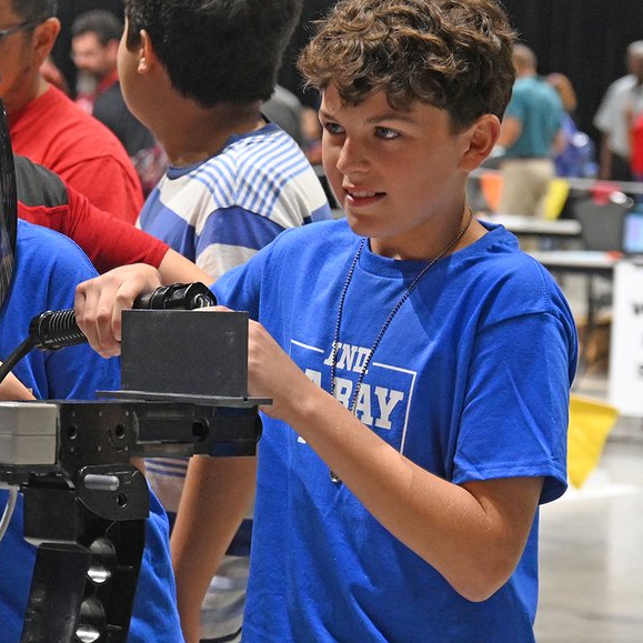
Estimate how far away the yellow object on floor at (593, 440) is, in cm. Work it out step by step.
Endpoints: (586, 395), (578, 489)
Physical size ≈ 23.2 cm
Apparent size = √((586 − 578)² + (489 − 395)²) = 94 px
Focal length ≈ 3200 px
Distance from the camera = focal length × physical size / apparent size = 3200 × 23.2 / 94 = 789.8 cm
